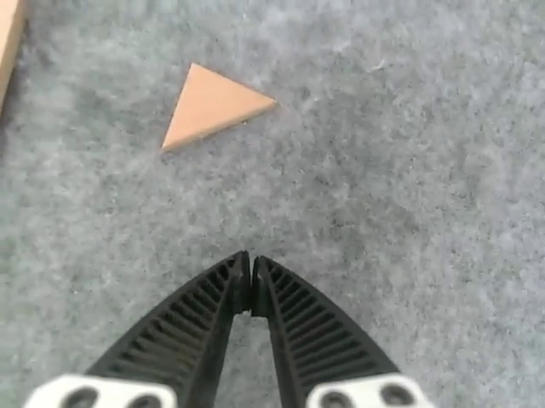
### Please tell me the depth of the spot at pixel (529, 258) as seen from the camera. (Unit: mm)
185 mm

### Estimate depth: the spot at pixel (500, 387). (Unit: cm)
17.2 cm

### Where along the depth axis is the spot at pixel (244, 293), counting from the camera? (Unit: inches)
4.7 in

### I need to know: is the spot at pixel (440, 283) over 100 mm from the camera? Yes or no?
Yes

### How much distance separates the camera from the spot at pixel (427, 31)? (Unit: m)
0.182 m

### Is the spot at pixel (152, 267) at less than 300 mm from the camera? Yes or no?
Yes

